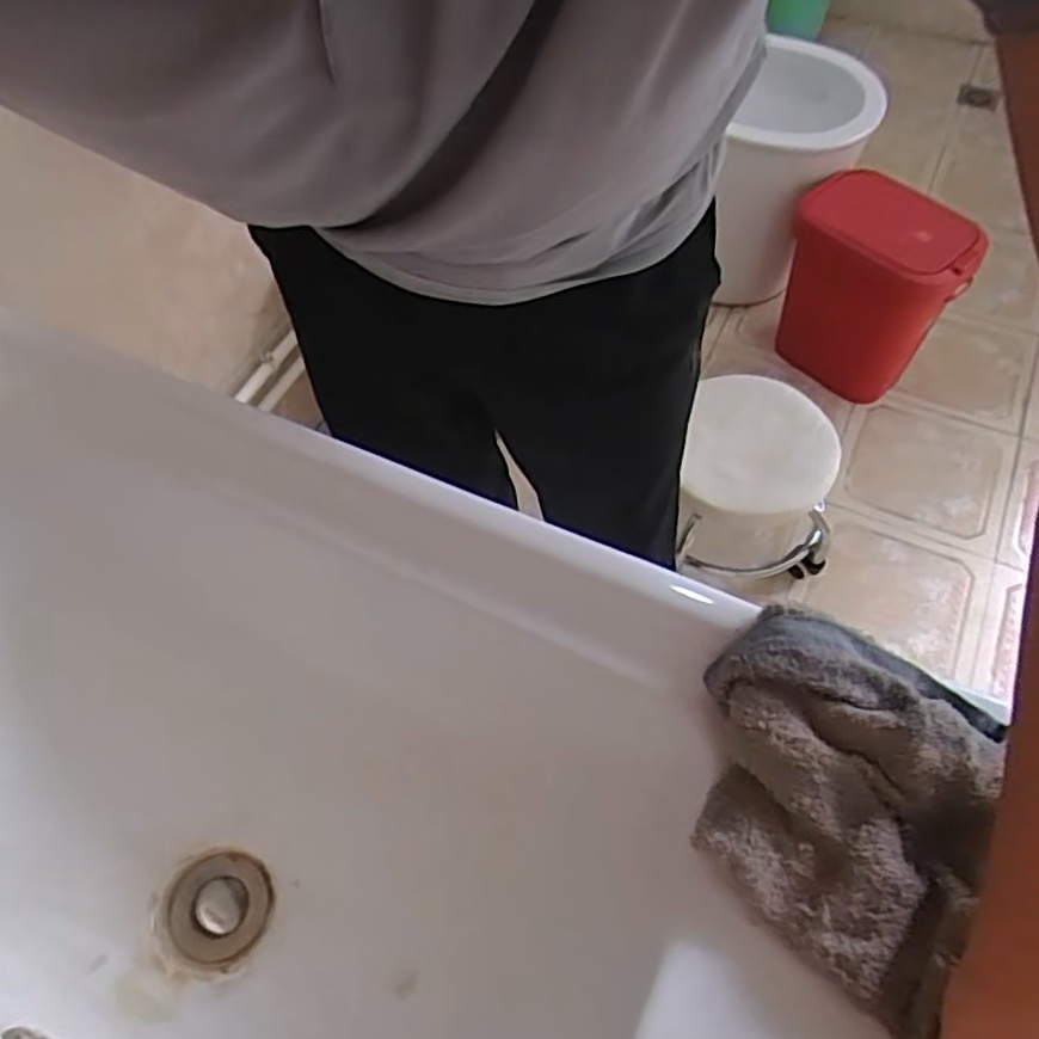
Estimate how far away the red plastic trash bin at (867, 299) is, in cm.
147.3
